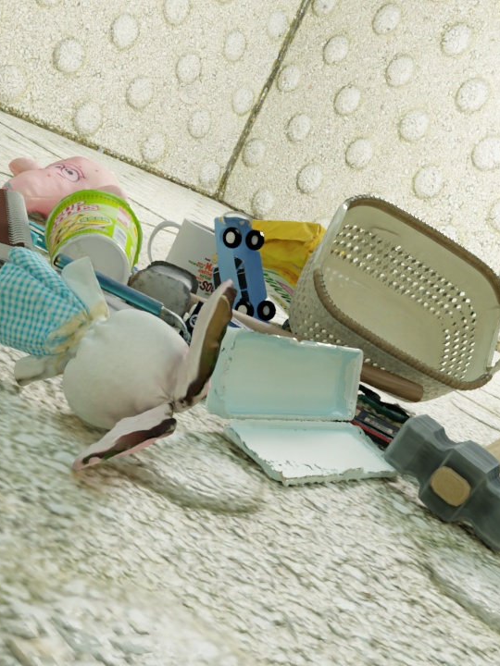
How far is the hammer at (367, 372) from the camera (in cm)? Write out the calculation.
Opposite edges: (189, 297), (422, 396)
Physical span across the view ≈ 26.4 cm
Span in the image = √((422 − 189)² + (396 − 297)²) = 253 px
Focal length ≈ 850 px
Distance from the camera = focal length × physical span ÷ span in the image = 850 × 26.4 ÷ 253 = 88.7 cm
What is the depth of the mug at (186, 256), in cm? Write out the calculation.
Opposite edges: (198, 222), (199, 295)
Physical span across the view ≈ 9.2 cm
Span in the image = √((199 − 198)² + (295 − 222)²) = 73 px
Distance from the camera = focal length × physical span ÷ span in the image = 850 × 9.2 ÷ 73 = 107.1 cm
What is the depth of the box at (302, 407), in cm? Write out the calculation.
Opposite edges: (229, 328), (396, 475)
Physical span across the view ≈ 17.5 cm
Span in the image = √((396 − 229)² + (475 − 328)²) = 222 px
Distance from the camera = focal length × physical span ÷ span in the image = 850 × 17.5 ÷ 222 = 67.0 cm
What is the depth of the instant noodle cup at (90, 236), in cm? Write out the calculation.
Opposite edges: (48, 216), (141, 246)
Physical span across the view ≈ 9.4 cm
Span in the image = √((141 − 48)² + (246 − 216)²) = 98 px
Distance from the camera = focal length × physical span ÷ span in the image = 850 × 9.4 ÷ 98 = 81.5 cm
